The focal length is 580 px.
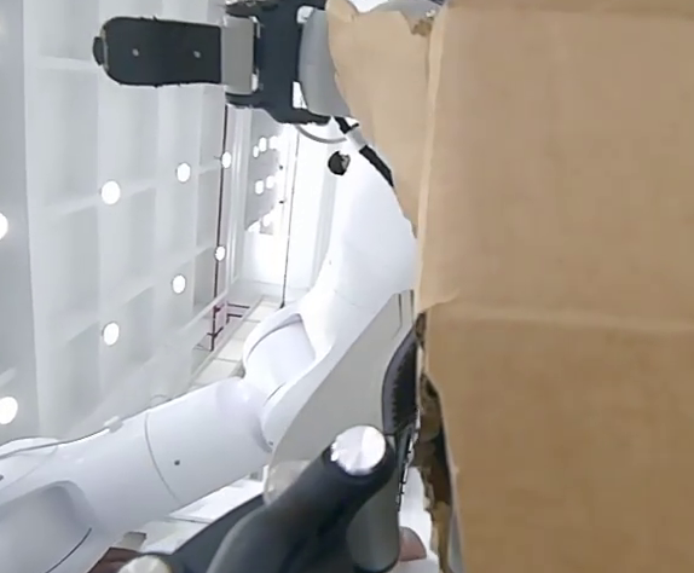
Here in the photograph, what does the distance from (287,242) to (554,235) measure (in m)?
7.075

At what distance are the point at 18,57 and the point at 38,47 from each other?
258mm

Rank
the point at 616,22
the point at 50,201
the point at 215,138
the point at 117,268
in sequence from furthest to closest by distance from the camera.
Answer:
the point at 215,138, the point at 117,268, the point at 50,201, the point at 616,22

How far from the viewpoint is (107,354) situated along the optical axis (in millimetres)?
6110

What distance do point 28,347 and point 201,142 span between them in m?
3.000

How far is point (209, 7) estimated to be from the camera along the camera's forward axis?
21.889ft

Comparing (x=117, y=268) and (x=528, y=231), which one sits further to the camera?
(x=117, y=268)

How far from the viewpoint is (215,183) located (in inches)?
288.29

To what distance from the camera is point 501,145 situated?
0.274ft

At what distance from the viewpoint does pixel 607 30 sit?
0.101m

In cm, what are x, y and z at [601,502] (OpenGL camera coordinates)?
(2.6, -2.3, -5.6)

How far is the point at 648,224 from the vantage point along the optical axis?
0.070 meters

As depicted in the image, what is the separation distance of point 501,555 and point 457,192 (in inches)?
1.80

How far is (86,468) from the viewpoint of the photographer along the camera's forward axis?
523mm

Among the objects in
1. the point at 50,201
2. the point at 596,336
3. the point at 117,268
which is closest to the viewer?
the point at 596,336

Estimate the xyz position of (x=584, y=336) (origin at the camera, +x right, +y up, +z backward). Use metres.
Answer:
(0.026, -0.006, -0.061)

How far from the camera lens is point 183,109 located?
259.43 inches

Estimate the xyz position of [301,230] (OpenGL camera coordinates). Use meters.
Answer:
(-0.506, 0.658, -6.988)

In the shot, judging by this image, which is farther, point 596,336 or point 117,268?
point 117,268

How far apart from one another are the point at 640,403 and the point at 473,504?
21 mm

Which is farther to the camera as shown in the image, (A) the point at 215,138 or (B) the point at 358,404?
(A) the point at 215,138

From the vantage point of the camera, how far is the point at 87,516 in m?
0.522
